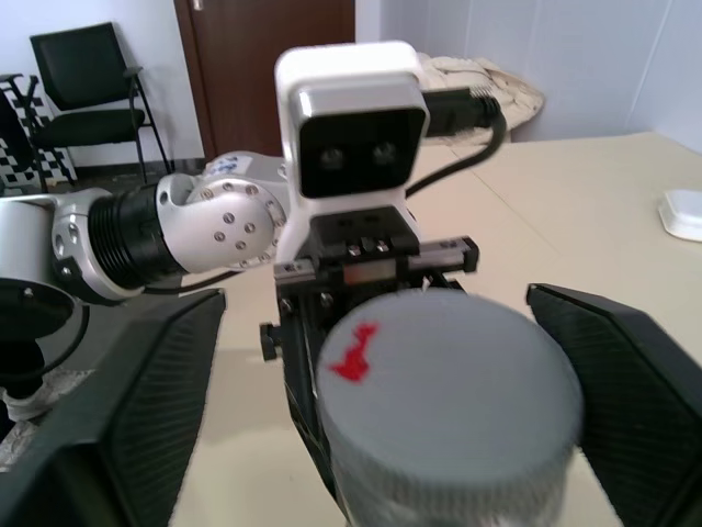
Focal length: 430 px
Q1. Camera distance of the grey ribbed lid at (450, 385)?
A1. 3.0 in

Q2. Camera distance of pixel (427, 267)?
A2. 5.9 in

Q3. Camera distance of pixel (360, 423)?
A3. 2.8 in

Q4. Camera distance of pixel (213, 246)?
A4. 8.8 in

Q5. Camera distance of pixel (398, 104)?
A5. 4.8 in

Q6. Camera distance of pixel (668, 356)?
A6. 2.5 in

